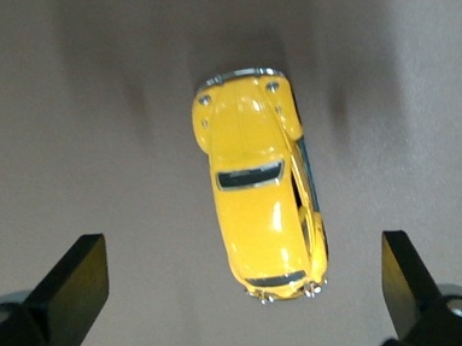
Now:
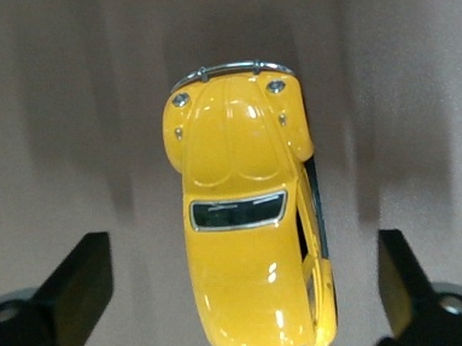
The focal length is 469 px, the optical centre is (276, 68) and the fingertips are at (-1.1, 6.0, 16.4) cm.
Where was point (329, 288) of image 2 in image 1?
[319, 231]
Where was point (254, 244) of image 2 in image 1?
[262, 198]
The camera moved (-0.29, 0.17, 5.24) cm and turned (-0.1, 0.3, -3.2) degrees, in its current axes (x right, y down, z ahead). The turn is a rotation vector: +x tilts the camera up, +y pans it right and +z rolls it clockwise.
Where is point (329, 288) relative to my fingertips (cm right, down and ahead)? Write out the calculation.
Same point in image 1: (319, 231)
Lens distortion: small
Without the rotation = (319, 231) rotated by (0.1, -0.3, 3.2) degrees = (307, 232)
Shift in y = 232 - 288 = -56 px
Pixels from centre = 232 - 68 = 164 px
Depth = (focal length × move down - pixels from centre × move ahead) / shift = (469 × 0.17 - 164 × 5.24) / (-56) = (79.73 - 859.36) / (-56) = -779.63 / (-56) = 13.9 cm
Right of the camera = (x - centre x) × depth / focal length = (329 - 276) × 13.9 / 469 = 1.6 cm
Down from the camera = (y - centre y) × depth / focal length = (288 - 68) × 13.9 / 469 = 6.5 cm
Offset = (right, down, depth) - fingertips = (1.6, 6.5, 13.9) - (-1.1, 6.0, 16.4) = (2.7, 0.5, -2.5) cm
Between the fingers? maybe
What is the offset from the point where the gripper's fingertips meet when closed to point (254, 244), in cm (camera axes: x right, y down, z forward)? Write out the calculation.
Same point in image 1: (262, 198)
Lens distortion: small
Without the rotation = (262, 198) rotated by (0.1, -0.3, 3.2) degrees = (252, 196)
Shift in y = 196 - 244 = -48 px
Pixels from centre = 196 - 68 = 128 px
Depth = (focal length × move down - pixels from centre × move ahead) / shift = (469 × 0.17 - 128 × 5.24) / (-48) = (79.73 - 670.72) / (-48) = -590.99 / (-48) = 12.3 cm
Right of the camera = (x - centre x) × depth / focal length = (254 - 276) × 12.3 / 469 = -0.6 cm
Down from the camera = (y - centre y) × depth / focal length = (244 - 68) × 12.3 / 469 = 4.6 cm
Offset = (right, down, depth) - fingertips = (-0.6, 4.6, 12.3) - (-1.1, 6.0, 16.4) = (0.5, -1.4, -4.1) cm
Between the fingers? maybe
